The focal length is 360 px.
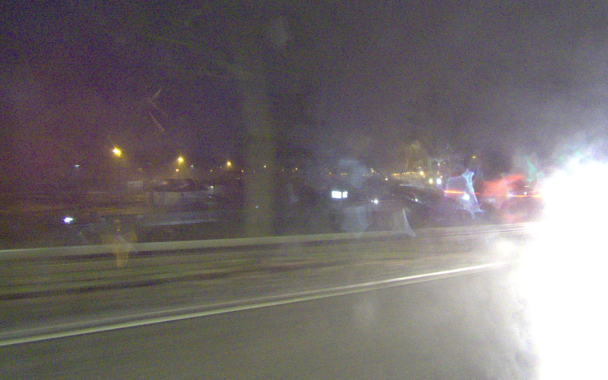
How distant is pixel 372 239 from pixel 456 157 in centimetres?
1242

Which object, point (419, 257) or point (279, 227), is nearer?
point (419, 257)

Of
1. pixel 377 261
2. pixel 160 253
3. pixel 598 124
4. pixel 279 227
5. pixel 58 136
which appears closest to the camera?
pixel 160 253

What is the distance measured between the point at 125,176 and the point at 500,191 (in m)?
16.6

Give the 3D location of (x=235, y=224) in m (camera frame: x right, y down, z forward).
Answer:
(-1.79, 0.87, 9.74)

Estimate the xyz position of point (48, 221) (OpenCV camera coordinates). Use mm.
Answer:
(-5957, 719, 8829)

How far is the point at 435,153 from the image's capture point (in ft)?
55.8

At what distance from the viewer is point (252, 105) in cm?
630

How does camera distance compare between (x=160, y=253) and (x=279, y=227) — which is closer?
(x=160, y=253)

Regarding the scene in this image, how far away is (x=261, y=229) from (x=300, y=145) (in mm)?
11170

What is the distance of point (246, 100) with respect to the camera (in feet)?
20.6

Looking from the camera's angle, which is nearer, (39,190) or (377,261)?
(377,261)

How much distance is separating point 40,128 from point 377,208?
1072 centimetres

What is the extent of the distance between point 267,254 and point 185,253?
3.90 ft

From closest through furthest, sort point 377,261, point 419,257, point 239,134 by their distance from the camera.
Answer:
point 377,261 → point 419,257 → point 239,134

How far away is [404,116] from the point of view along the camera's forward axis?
16763 mm

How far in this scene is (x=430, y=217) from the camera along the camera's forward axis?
13.6 m

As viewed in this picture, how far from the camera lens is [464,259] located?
7.60 m

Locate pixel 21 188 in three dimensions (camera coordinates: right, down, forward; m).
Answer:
(-8.00, -0.04, 10.79)

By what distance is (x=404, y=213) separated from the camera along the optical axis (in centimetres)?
1288

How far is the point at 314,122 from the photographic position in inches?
646

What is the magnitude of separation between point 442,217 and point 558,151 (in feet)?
14.6

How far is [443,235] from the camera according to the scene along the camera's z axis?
7.65 meters
